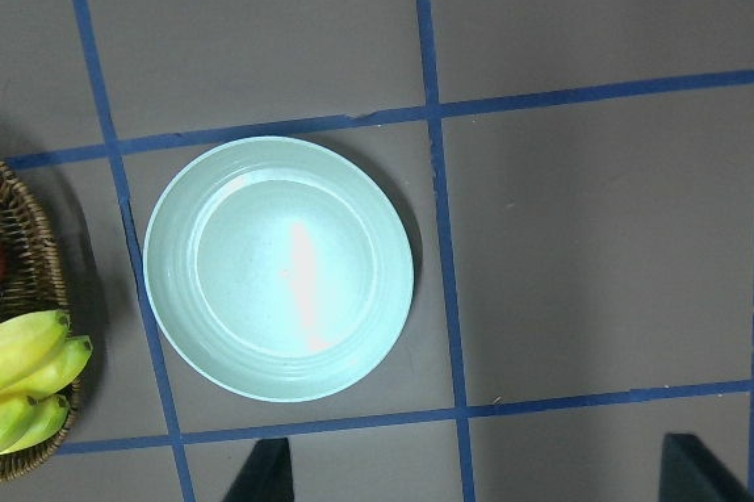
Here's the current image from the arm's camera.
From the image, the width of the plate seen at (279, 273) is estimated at 197 mm.
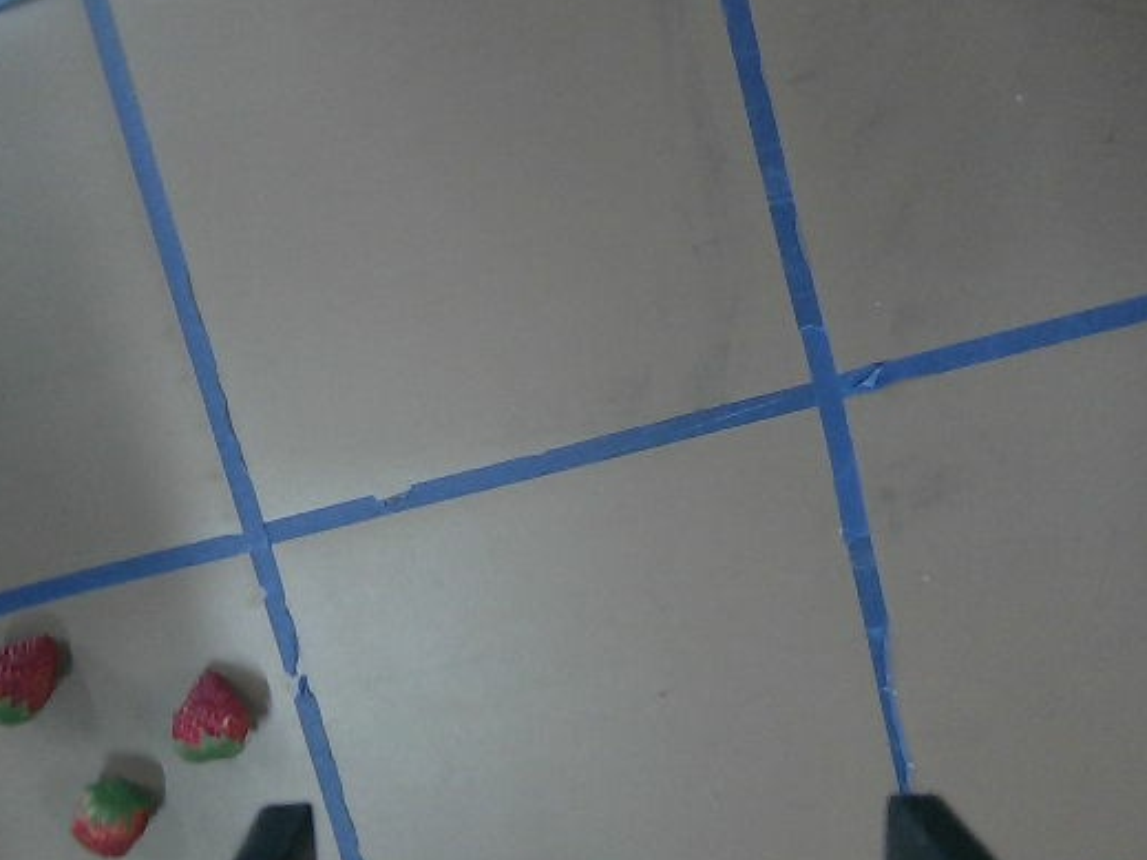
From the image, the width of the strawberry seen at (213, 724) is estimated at 30 mm.
